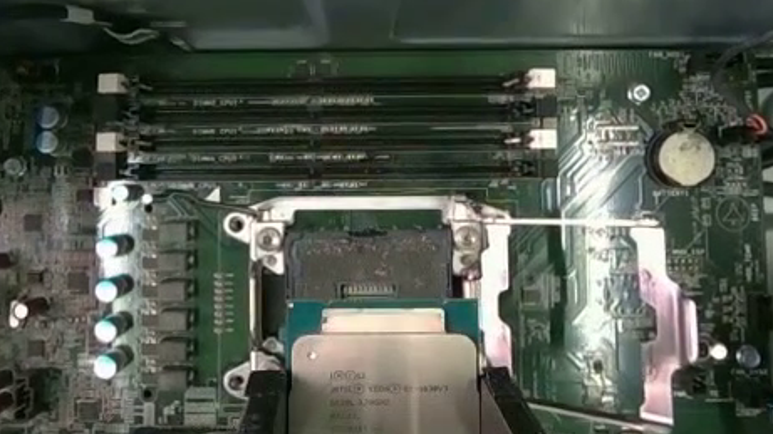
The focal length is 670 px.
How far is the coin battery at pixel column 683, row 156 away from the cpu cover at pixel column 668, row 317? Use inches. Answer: That's roughly 2.7in.
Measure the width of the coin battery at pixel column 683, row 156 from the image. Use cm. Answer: Maybe 2.3cm.
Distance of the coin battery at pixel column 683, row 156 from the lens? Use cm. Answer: I'd estimate 23.4cm.
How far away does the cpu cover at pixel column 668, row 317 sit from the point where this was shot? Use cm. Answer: I'd say 18.9cm.
